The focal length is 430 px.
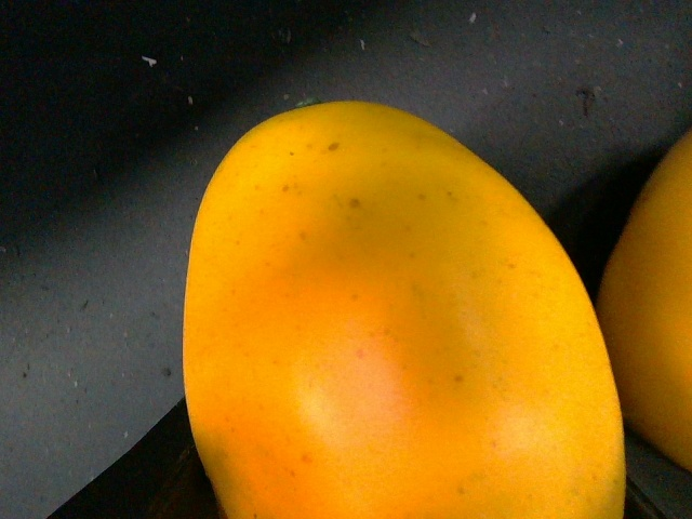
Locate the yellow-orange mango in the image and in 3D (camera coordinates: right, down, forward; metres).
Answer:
(389, 324), at (0.006, 0.008, 0.056)

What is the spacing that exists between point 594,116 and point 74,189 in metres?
0.13

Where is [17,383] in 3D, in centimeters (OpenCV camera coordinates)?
(-9.1, 3.3, 11.8)

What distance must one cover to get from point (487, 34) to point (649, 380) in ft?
0.26

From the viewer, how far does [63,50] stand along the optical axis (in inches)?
4.18

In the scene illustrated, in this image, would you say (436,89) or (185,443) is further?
(436,89)

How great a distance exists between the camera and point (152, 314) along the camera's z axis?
0.11 m

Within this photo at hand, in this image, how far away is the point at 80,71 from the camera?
0.350 feet

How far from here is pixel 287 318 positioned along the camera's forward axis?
5.9cm

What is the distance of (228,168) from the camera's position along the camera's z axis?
7.1 centimetres

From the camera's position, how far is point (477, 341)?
5.6cm

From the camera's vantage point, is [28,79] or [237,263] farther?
[28,79]

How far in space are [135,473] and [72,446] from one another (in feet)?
0.25

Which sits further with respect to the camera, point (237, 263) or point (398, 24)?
point (398, 24)

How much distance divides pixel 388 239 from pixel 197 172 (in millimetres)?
69

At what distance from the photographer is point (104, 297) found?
114 millimetres

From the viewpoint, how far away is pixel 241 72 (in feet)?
0.34

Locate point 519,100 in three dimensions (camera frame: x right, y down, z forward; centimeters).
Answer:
(4.0, -3.8, 9.9)
